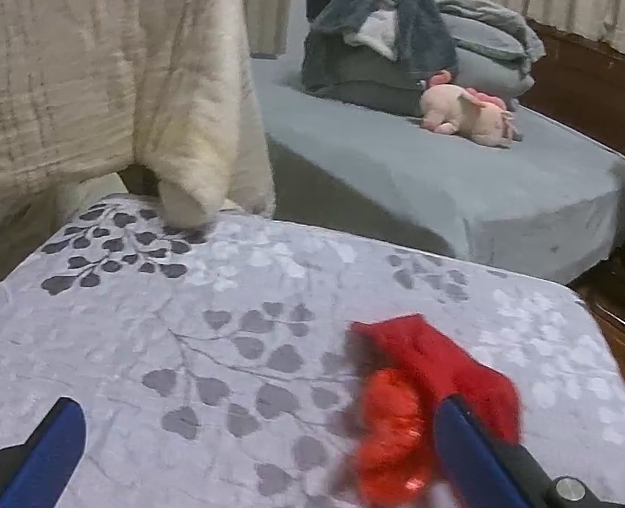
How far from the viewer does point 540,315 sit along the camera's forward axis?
1.312ft

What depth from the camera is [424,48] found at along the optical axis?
127.9 centimetres

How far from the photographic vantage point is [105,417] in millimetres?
226

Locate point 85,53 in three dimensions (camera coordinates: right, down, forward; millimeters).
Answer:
(-216, -202, 354)

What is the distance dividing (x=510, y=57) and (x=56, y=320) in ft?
4.894

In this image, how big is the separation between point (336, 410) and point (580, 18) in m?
2.640

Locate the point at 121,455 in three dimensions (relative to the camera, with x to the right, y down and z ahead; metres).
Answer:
(-0.104, 0.112, 0.207)

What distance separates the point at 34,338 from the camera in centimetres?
26.4

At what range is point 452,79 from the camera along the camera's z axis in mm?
1309

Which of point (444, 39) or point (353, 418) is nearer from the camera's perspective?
point (353, 418)

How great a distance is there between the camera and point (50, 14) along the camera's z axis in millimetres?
309

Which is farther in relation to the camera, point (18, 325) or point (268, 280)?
point (268, 280)

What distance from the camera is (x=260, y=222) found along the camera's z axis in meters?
0.457

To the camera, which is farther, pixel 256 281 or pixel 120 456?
pixel 256 281

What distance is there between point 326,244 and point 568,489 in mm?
373

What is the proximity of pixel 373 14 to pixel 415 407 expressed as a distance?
53.79 inches

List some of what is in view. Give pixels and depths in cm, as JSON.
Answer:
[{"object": "crumpled red wrapper", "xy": [392, 444], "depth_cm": 21.2}]

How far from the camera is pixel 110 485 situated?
0.190m
